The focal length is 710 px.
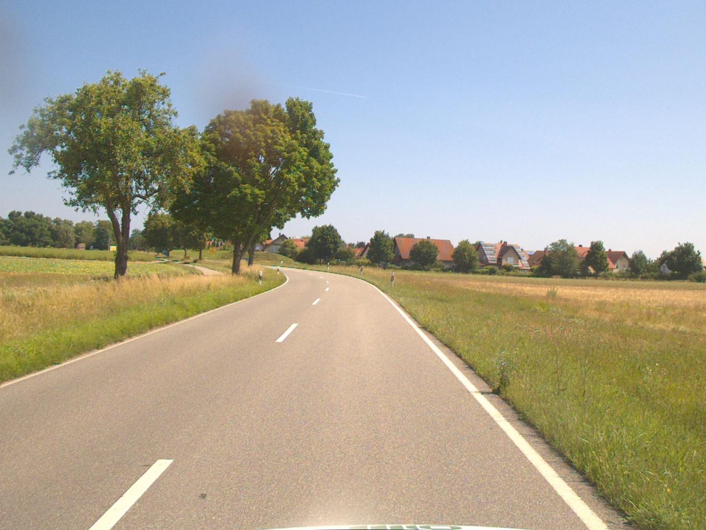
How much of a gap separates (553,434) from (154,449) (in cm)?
341

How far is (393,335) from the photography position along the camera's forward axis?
1490 cm

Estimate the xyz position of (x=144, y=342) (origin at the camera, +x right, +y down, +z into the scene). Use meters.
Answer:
(-3.94, 1.39, 13.53)

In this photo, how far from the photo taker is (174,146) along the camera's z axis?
25.4 m

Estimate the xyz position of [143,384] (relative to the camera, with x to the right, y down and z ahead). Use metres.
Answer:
(-2.60, 1.41, 8.92)

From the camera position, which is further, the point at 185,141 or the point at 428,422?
the point at 185,141

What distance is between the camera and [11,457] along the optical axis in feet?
18.4

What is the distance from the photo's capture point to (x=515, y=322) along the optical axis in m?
17.5

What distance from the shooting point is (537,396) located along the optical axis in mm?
7131

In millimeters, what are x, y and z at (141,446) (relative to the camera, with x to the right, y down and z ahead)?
(-1754, 1435, 5963)

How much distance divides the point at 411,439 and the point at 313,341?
7.43 m

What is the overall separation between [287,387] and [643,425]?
4155 millimetres

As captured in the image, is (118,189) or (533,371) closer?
(533,371)

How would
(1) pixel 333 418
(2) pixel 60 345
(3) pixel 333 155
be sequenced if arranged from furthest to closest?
(3) pixel 333 155 > (2) pixel 60 345 > (1) pixel 333 418

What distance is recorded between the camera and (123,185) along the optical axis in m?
23.9

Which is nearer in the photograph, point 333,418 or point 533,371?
point 333,418

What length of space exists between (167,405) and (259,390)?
1248mm

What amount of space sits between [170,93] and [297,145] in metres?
20.1

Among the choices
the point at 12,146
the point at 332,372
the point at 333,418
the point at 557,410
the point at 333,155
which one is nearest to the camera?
the point at 557,410

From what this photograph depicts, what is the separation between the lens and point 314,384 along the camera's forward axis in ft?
29.3

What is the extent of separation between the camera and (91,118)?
23.9 m

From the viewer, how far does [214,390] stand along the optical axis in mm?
8434

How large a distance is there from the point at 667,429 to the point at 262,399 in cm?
412
